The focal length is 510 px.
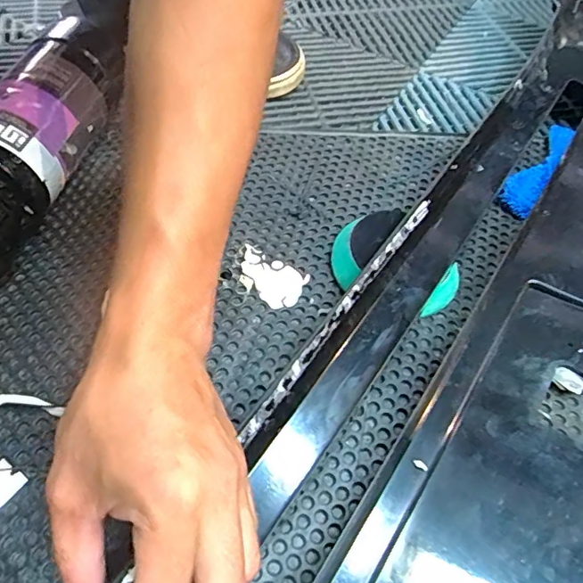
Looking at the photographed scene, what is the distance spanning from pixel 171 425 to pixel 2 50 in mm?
537

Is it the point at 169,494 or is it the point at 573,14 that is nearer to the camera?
the point at 169,494

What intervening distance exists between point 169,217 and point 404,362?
19.6cm

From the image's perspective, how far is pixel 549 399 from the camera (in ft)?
1.121

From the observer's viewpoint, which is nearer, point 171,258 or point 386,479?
point 171,258

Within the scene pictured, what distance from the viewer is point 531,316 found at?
367mm

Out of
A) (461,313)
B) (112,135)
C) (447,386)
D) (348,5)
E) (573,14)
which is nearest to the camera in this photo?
(447,386)

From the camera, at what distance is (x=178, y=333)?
0.808 feet

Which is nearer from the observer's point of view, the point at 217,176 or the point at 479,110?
the point at 217,176

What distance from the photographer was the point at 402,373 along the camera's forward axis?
0.348 metres

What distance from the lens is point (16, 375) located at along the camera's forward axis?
33.0 cm

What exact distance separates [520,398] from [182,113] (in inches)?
10.65

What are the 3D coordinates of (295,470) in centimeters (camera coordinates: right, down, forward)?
(0.2, 10.5, 29.8)

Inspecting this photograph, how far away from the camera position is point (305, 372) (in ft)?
1.037

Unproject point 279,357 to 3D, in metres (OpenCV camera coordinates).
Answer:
(-0.008, 0.046, 0.351)

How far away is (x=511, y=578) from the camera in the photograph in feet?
0.880

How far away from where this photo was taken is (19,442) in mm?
305

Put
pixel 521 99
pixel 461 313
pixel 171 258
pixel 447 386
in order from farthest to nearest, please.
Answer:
1. pixel 521 99
2. pixel 461 313
3. pixel 447 386
4. pixel 171 258

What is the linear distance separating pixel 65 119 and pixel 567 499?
16.76 inches

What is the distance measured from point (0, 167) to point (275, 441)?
25.6cm

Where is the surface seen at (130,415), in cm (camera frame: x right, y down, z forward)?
(-6.8, 5.3, 21.6)

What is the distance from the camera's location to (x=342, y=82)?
56.6 cm

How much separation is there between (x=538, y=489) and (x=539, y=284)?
156mm
